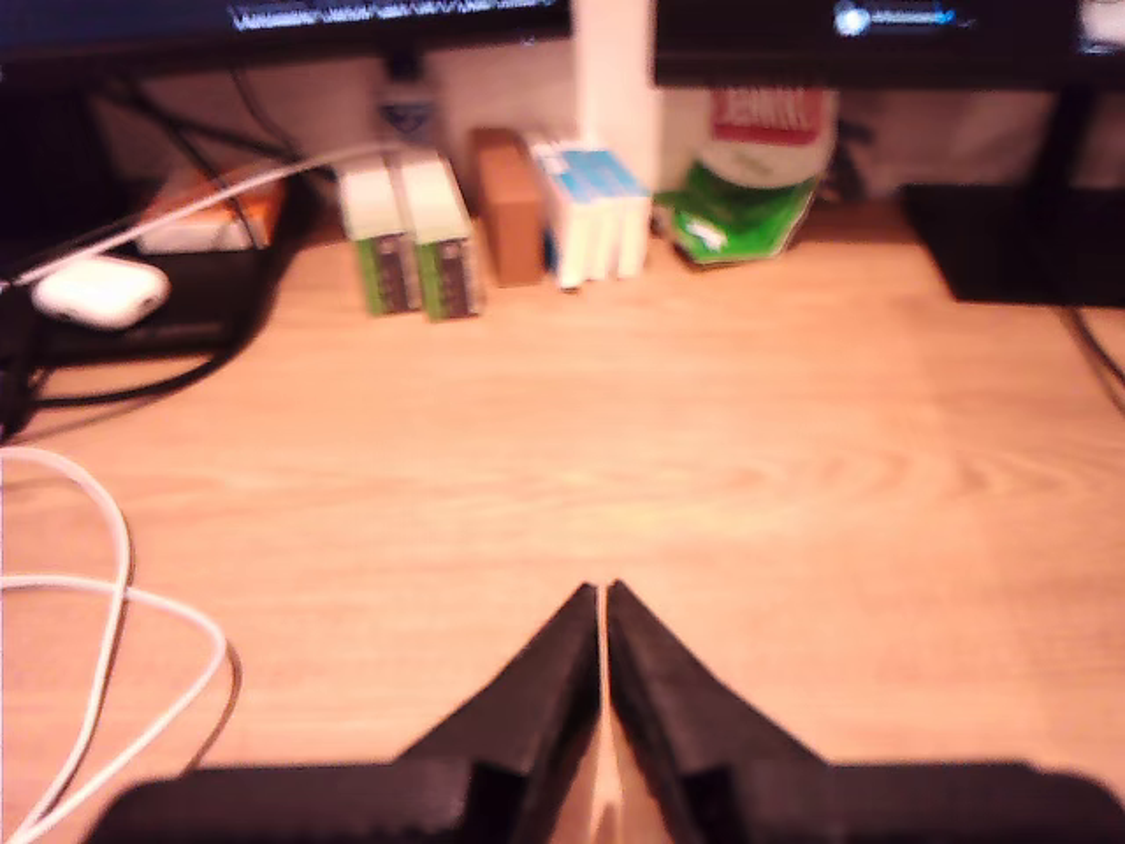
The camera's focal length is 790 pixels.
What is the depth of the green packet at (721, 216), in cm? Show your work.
Physical span ~ 8.9 cm
Opposite edges: (663, 208), (795, 228)
Span in pixels = sqrt((795 - 663)**2 + (228 - 208)**2) = 134 px
Distance = focal length * physical span / span in pixels = 790 * 8.9 / 134 = 52.5 cm
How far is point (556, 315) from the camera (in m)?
0.465
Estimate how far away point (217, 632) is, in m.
0.277
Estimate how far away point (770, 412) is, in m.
0.381
